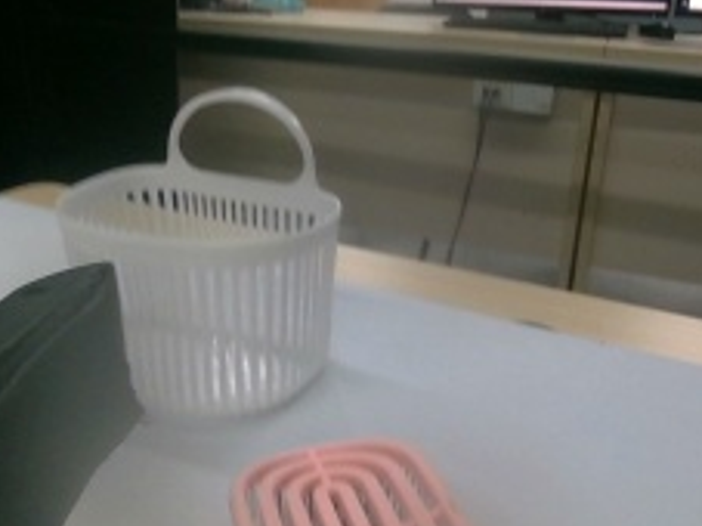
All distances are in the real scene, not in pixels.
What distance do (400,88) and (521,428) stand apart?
133.4 centimetres

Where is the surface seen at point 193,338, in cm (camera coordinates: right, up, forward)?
(-7.0, -3.4, 30.4)

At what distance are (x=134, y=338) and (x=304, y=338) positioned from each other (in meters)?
0.077

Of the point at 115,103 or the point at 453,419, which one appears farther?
the point at 115,103

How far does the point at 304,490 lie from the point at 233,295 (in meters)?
0.091

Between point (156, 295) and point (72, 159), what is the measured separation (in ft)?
4.683

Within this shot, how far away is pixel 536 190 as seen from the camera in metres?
1.516

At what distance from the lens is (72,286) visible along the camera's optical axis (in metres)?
0.083

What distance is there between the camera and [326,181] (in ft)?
5.758

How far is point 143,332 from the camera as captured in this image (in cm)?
30.8

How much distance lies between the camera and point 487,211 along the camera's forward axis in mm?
1588

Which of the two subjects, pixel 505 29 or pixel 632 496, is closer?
pixel 632 496

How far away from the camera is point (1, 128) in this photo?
4.970 ft

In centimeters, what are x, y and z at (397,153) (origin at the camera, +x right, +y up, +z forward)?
(11.5, 26.8, 163.0)

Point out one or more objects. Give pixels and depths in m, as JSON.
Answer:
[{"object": "basket", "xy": [202, 289], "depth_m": 0.292}]

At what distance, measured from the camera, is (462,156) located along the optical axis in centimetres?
155.6

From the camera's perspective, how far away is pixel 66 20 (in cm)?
143.9
